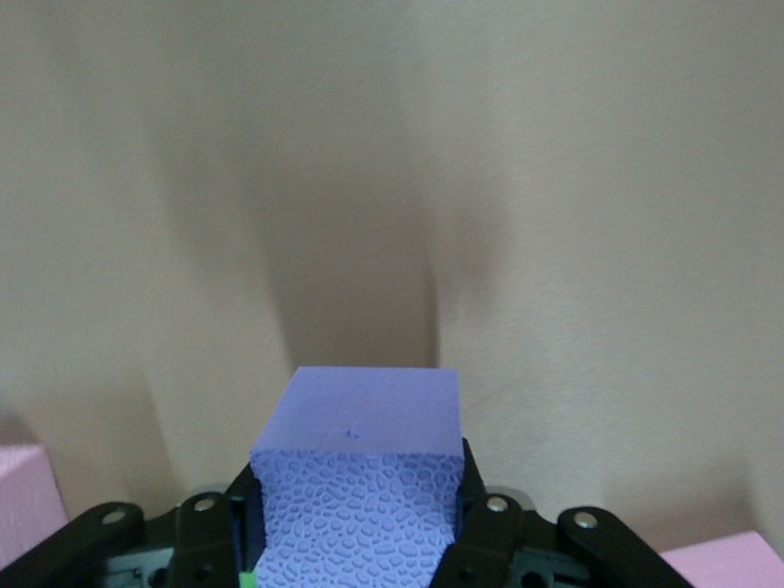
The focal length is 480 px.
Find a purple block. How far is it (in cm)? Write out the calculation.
Position in the image: (358, 452)
Endpoints: (259, 477), (461, 477)
Apparent size = 461 - 259 = 202 px
Real size ≈ 5.4 cm
Distance = focal length * real size / apparent size = 480 * 5.4 / 202 = 12.8 cm
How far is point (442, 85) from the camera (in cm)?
18.6
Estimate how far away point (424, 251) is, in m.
0.204
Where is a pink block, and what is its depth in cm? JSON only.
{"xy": [31, 505], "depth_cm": 24.2}
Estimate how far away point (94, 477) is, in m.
0.253
